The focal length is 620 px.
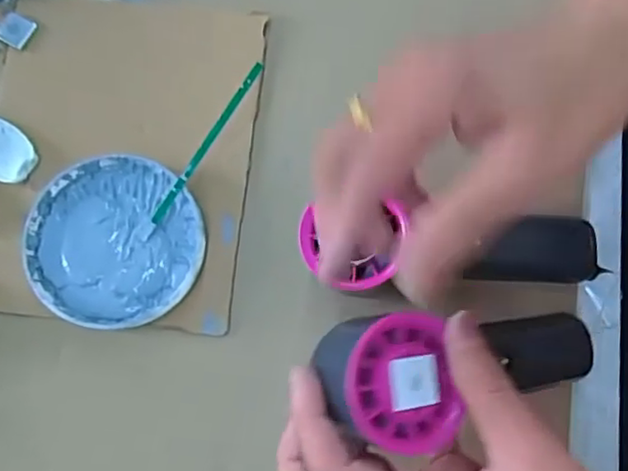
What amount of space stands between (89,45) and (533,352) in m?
0.331

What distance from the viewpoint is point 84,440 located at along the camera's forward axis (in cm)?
36.0

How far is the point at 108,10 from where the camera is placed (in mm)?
410

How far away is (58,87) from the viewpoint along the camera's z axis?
41.0cm

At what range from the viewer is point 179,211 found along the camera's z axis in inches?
14.74

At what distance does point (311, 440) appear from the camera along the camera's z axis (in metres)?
0.248

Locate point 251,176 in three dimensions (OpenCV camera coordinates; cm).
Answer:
(-3.8, -3.6, 38.3)

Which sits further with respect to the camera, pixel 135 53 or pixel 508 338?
pixel 135 53

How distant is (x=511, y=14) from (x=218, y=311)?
0.871 ft

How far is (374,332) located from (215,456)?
15.9 centimetres

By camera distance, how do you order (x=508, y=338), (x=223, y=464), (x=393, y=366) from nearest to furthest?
(x=393, y=366)
(x=508, y=338)
(x=223, y=464)

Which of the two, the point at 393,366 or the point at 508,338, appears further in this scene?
the point at 508,338

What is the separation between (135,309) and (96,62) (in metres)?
0.167

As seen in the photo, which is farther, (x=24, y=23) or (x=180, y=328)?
(x=24, y=23)

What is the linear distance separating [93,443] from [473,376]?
0.752 ft

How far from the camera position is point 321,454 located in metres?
0.245

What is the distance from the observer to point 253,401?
370mm

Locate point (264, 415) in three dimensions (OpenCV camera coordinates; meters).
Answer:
(-0.029, 0.107, 0.369)

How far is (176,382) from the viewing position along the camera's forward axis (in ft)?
1.208

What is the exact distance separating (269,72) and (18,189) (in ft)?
0.563

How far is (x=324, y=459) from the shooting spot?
0.798ft

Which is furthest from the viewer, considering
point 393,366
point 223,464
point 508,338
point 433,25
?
point 433,25

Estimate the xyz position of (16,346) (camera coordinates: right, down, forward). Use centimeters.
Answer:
(-17.4, 6.5, 37.1)
